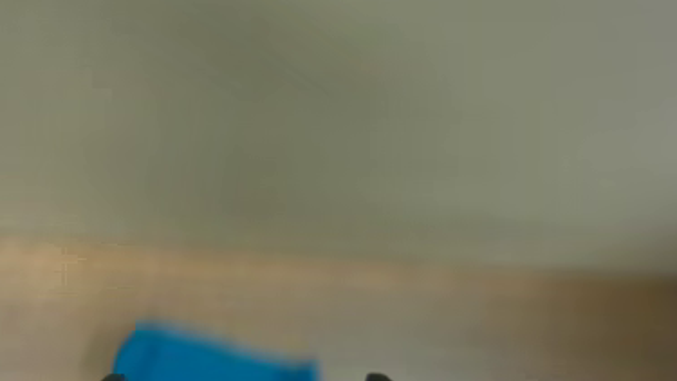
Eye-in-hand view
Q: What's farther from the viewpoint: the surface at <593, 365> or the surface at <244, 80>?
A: the surface at <593, 365>
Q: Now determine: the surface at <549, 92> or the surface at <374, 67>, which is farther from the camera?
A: the surface at <549, 92>
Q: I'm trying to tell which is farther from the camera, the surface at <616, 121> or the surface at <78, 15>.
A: the surface at <616, 121>
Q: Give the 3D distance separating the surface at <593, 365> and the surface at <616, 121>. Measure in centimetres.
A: 34.1 cm
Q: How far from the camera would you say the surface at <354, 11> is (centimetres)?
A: 26.7 cm
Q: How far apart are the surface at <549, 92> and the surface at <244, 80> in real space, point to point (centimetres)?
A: 18.2 cm
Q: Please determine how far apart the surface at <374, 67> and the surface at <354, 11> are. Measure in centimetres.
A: 4.2 cm
